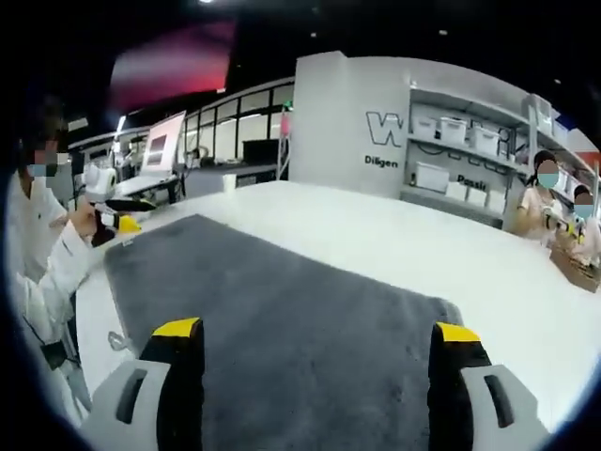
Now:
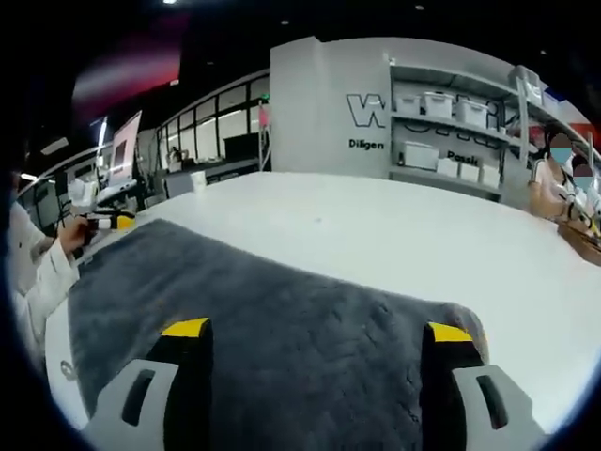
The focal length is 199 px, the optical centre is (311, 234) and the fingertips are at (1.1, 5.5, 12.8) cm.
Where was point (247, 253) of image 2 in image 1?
[280, 247]
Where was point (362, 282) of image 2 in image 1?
[373, 277]
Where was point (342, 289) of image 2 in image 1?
[358, 283]
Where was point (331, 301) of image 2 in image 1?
[346, 293]
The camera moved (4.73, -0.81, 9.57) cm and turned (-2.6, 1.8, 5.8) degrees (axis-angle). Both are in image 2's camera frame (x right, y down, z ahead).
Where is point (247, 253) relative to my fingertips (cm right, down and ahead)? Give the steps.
Same point in image 1: (280, 247)
Lens distortion: too large to triangulate
Estimated depth ≈ 28.8 cm
Right of the camera ≈ -9.6 cm
Down from the camera ≈ 2.9 cm
Offset = (right, down, depth) - fingertips = (-9.6, 2.9, 28.8) - (1.1, 5.5, 12.8) = (-10.7, -2.6, 16.0) cm
Is that point where the fingertips would close? no
